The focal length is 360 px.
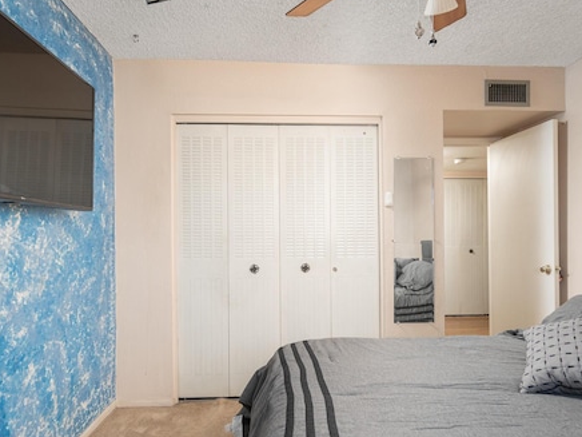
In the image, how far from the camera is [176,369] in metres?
2.72

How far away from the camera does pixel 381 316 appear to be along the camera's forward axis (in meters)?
2.85

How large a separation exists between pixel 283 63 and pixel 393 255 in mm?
1707

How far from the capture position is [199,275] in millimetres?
2796

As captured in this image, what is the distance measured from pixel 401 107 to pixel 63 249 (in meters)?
2.54

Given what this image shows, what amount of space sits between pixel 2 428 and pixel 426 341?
2.01 m

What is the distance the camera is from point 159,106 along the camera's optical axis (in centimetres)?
277

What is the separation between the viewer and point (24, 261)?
169cm

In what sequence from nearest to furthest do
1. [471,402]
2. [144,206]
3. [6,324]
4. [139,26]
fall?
[471,402], [6,324], [139,26], [144,206]

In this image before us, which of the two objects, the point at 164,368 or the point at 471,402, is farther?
the point at 164,368

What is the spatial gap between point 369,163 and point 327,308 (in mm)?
1186

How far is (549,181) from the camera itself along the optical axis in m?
2.83

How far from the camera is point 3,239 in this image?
1555 millimetres

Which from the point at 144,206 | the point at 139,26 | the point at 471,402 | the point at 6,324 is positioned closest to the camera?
the point at 471,402

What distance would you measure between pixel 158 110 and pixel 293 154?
3.50ft

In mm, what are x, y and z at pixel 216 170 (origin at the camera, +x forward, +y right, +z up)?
(2832, -573, 368)

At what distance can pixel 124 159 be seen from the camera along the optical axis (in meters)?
2.74

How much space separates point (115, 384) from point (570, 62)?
4216mm

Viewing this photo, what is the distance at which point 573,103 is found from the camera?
2.89 metres

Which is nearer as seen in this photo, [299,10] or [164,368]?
[299,10]

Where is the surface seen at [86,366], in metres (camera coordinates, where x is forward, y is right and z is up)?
(2.22, -1.27, -0.92)

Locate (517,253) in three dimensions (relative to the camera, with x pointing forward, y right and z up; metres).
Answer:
(3.18, 1.96, -0.31)

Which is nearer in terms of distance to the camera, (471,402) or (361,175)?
(471,402)
